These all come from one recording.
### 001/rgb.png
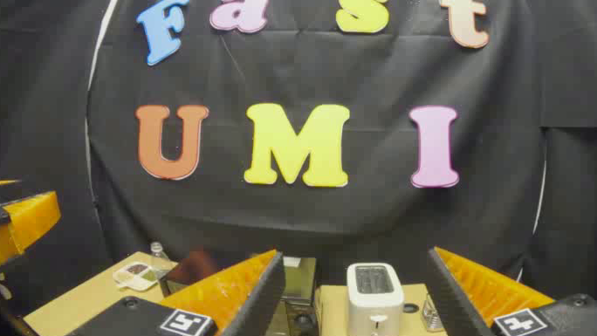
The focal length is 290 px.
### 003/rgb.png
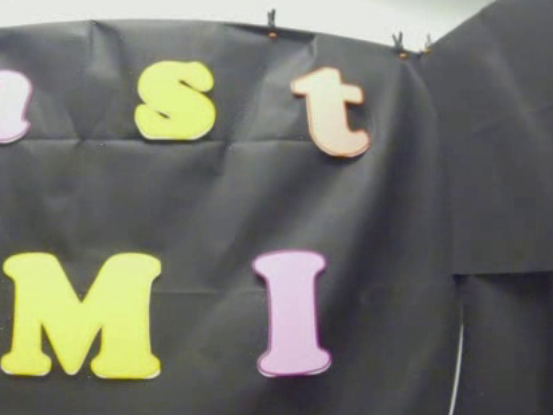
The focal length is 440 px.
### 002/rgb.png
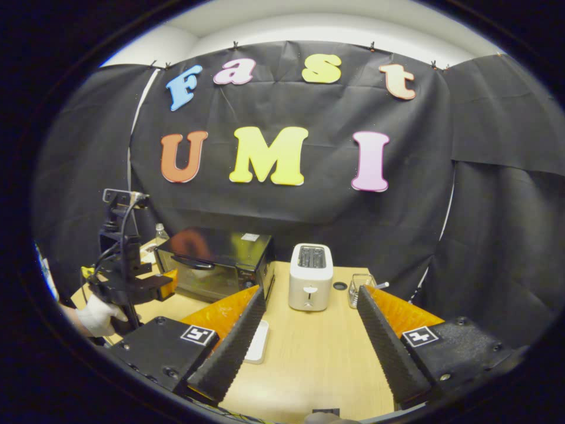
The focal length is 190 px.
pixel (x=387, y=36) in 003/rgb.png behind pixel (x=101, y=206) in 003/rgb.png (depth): 36.8 centimeters.
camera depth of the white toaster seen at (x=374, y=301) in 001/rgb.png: 52.8 centimeters.
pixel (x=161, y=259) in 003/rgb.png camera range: 90.1 centimeters.
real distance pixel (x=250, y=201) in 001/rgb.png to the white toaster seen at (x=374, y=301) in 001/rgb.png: 57.8 centimeters.
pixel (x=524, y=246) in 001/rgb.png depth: 78.3 centimeters.
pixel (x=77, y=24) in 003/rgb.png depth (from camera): 101.5 centimeters.
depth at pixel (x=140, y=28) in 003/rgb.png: 105.5 centimeters.
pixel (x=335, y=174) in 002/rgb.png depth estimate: 78.4 centimeters.
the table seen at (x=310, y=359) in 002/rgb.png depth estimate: 31.9 centimeters.
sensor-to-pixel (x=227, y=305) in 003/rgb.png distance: 89.6 centimeters.
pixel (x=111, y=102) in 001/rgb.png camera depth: 100.9 centimeters.
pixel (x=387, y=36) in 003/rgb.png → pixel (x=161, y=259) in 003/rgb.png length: 105.2 centimeters.
